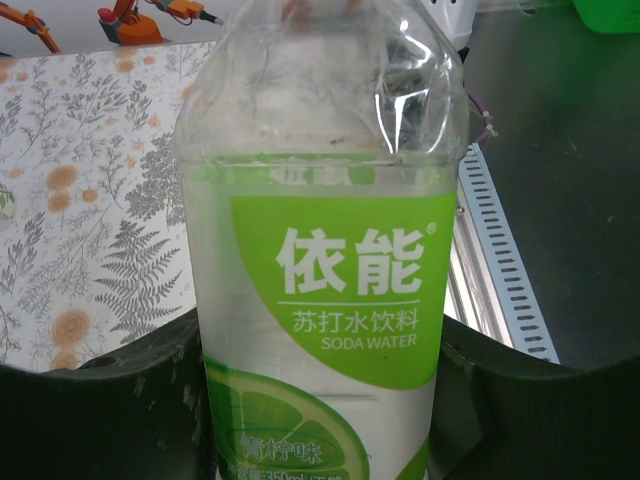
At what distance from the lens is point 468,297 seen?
424 millimetres

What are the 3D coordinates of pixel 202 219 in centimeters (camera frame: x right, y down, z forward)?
(-2.1, -0.4, 7.2)

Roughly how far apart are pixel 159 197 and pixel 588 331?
51.5 cm

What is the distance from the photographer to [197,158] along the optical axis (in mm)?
70

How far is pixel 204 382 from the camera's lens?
90 mm

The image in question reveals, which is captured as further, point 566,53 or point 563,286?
point 566,53

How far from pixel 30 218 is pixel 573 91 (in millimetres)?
759

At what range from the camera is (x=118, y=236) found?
47.2 cm

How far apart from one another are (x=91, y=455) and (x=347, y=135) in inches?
2.27

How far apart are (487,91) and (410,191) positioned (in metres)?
0.60

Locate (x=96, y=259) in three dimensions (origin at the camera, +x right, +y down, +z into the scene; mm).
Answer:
(-259, 22, 458)

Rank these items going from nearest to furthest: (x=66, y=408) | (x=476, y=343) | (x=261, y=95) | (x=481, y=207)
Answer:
(x=66, y=408), (x=261, y=95), (x=476, y=343), (x=481, y=207)

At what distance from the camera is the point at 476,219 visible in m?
0.47

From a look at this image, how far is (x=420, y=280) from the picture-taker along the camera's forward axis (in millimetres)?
72

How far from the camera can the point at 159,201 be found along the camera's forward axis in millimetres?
495

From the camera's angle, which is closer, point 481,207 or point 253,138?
point 253,138

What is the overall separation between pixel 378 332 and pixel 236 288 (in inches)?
1.07

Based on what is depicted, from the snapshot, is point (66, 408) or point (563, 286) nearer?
point (66, 408)

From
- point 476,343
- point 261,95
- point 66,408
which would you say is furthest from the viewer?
point 476,343

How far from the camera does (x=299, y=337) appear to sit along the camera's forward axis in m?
0.07

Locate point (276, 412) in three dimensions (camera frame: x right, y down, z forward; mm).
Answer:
(-8, 34, 77)

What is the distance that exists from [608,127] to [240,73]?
0.62 metres

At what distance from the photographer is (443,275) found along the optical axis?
7.8cm
